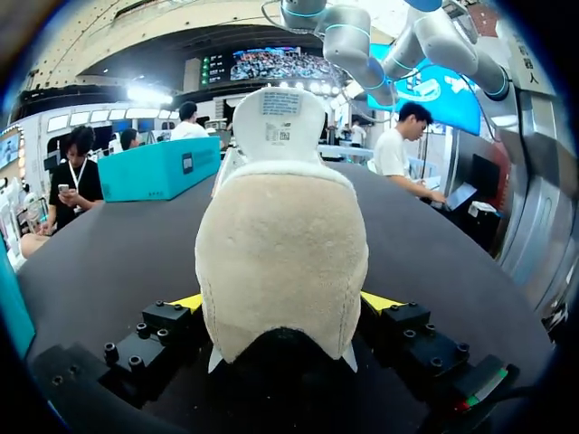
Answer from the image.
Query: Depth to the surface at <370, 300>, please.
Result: 88 millimeters
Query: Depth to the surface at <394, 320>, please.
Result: 60 millimeters
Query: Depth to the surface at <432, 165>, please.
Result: 1828 millimeters
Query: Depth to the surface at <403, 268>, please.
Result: 192 millimeters
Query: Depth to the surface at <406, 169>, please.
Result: 1039 millimeters
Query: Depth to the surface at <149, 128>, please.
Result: 4248 millimeters
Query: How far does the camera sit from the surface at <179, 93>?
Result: 4459 millimeters
